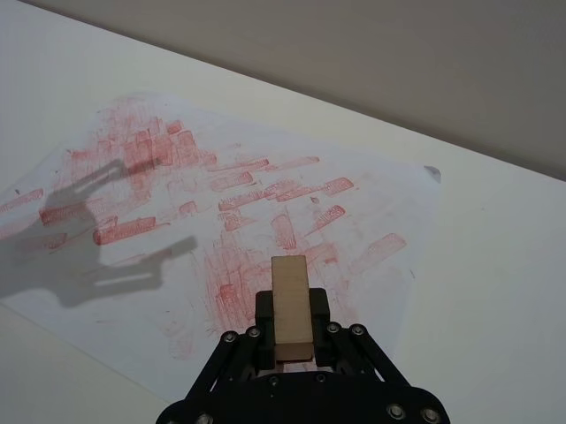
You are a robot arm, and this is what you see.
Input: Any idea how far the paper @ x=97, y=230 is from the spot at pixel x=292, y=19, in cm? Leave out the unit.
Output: 22.1
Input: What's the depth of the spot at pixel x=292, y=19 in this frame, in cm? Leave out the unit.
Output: 28.2
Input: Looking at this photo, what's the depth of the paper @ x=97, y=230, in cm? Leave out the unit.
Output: 23.6
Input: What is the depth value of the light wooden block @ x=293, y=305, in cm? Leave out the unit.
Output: 16.0
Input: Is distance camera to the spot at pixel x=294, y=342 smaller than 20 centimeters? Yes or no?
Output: Yes.
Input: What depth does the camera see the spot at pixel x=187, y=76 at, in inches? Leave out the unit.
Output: 13.5
